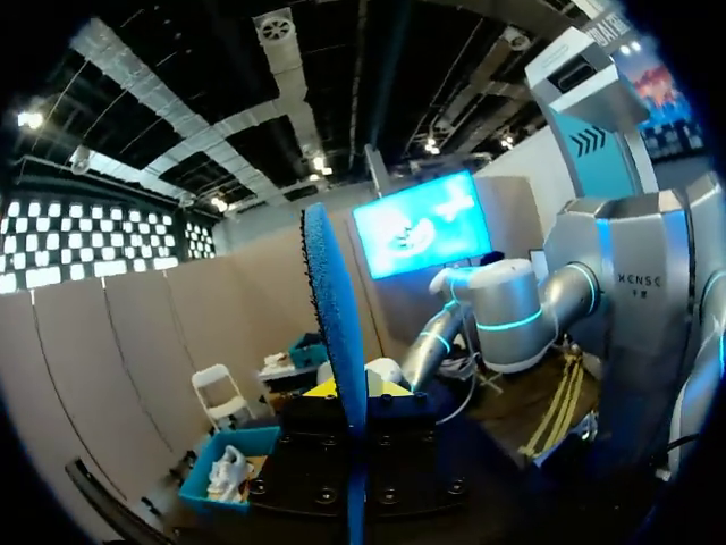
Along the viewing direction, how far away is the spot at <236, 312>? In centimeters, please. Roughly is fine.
Around 256cm.
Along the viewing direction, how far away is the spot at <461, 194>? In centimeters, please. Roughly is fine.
Around 158cm.
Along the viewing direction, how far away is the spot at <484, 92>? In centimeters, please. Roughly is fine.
Around 370cm.
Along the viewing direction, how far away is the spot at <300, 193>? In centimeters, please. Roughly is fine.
Around 707cm.
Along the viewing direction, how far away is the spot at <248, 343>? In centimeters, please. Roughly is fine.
Around 260cm.
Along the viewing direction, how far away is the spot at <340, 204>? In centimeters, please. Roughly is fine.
Around 712cm.
